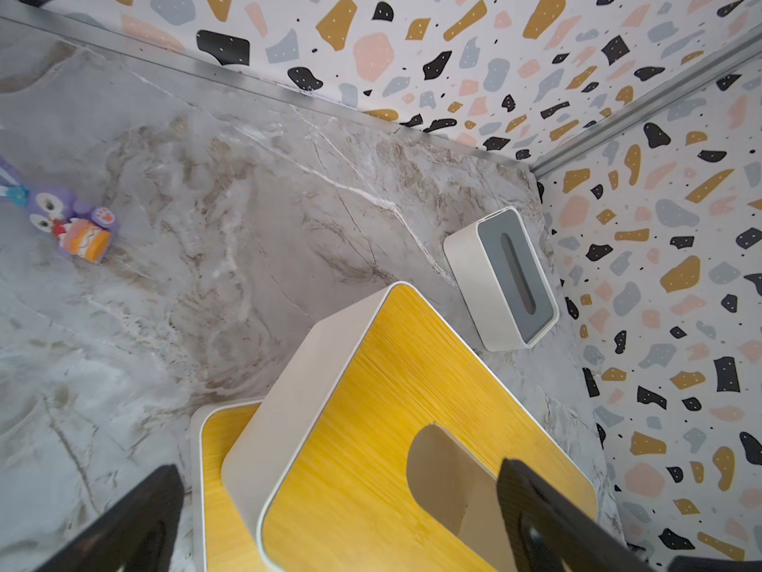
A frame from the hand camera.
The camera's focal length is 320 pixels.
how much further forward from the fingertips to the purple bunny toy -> Ignoring sideways offset, the purple bunny toy is ahead of the fingertips along the gripper's pointing direction by 167 millimetres.
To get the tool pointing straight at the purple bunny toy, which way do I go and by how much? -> Before approaching the purple bunny toy, the arm must first move 188 millimetres to the left and 28 millimetres up.
